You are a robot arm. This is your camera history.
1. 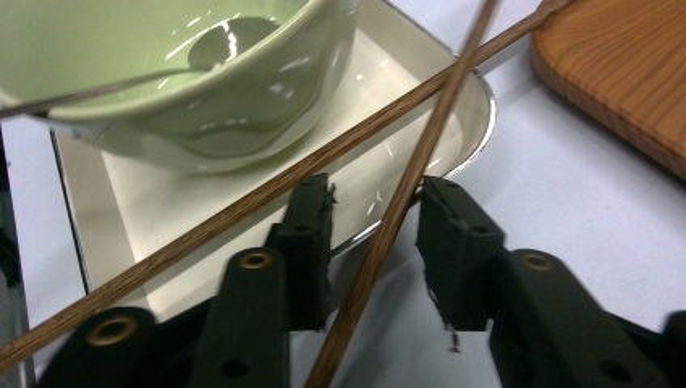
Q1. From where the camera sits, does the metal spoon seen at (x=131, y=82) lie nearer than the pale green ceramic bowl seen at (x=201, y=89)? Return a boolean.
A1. false

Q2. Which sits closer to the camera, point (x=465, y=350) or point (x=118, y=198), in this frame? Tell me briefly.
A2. Point (x=465, y=350), by the look of it.

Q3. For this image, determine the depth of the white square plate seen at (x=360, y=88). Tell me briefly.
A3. Looks like 0.151 m.

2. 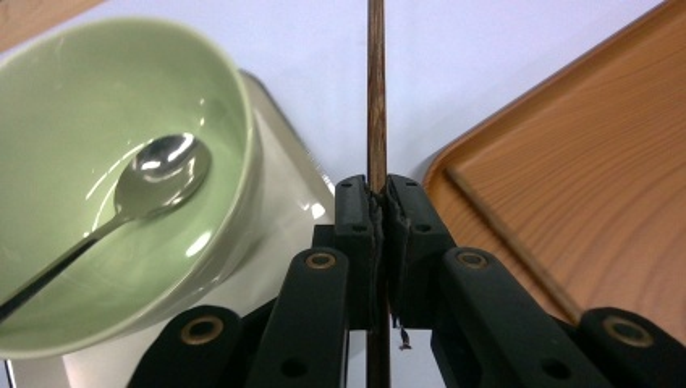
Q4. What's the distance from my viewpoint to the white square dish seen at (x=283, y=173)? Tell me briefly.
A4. About 0.177 m from the camera.

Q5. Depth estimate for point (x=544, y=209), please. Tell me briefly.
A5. Approximately 0.155 m.

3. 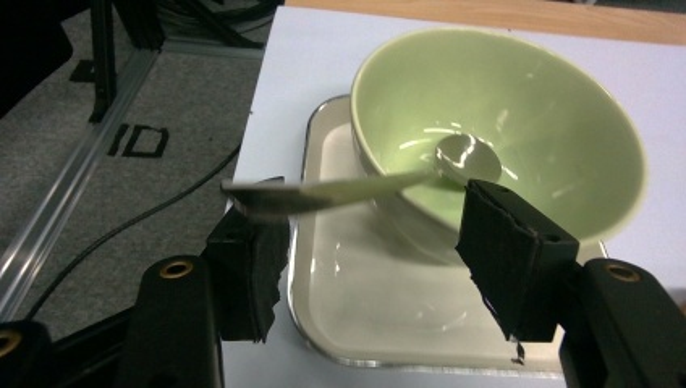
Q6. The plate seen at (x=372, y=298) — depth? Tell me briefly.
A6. 0.165 m or so.

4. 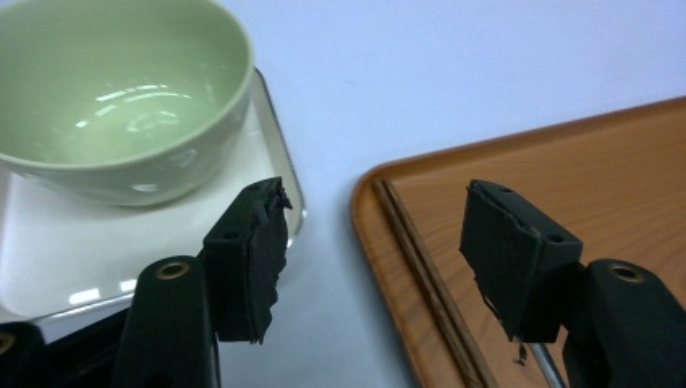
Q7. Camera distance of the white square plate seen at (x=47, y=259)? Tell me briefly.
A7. Around 0.165 m.

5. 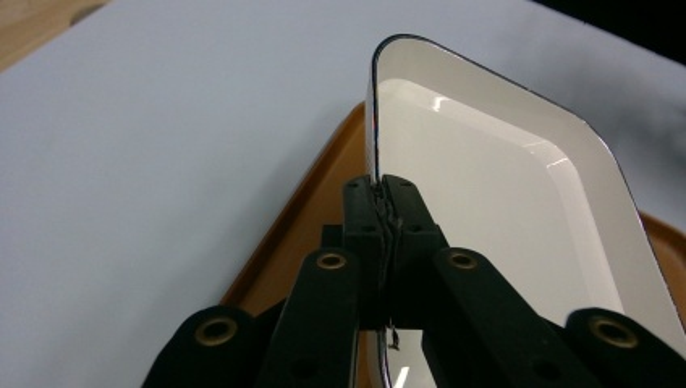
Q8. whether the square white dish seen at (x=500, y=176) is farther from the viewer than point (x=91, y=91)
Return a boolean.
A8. false

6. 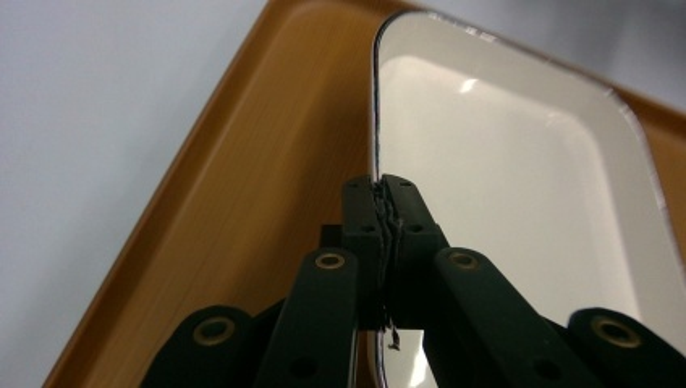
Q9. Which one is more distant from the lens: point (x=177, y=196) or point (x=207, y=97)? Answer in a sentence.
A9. Point (x=207, y=97) sits farther back.

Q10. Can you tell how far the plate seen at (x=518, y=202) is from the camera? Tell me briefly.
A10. About 0.171 m from the camera.

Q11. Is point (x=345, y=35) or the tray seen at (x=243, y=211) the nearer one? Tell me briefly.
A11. Should be the tray seen at (x=243, y=211).

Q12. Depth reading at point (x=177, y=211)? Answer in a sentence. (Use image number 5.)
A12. The camera is 0.216 m from point (x=177, y=211).

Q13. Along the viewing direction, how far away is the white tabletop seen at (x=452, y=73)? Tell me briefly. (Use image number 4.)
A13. Around 0.283 m.

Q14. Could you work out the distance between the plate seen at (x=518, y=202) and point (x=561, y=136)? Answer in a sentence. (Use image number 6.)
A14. I get 0.050 m.

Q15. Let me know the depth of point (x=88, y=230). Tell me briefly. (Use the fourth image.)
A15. 0.175 m from the camera.

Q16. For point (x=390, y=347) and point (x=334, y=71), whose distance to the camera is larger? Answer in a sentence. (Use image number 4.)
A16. Point (x=334, y=71) is the farther one.

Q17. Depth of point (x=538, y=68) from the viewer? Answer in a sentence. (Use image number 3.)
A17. I'd estimate 0.175 m.

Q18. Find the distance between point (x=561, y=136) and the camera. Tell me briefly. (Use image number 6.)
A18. 0.187 m or so.

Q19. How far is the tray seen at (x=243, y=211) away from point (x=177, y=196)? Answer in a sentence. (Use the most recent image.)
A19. It's about 0.028 m.

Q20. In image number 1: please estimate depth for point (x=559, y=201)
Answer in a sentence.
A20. I'd say 0.116 m.

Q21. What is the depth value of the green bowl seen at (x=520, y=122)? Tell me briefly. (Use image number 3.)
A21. About 0.192 m from the camera.

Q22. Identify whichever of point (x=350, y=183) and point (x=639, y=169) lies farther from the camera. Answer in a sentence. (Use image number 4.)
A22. Point (x=639, y=169) is more distant.

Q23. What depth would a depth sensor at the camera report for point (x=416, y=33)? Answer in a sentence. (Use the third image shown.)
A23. It's about 0.169 m away.

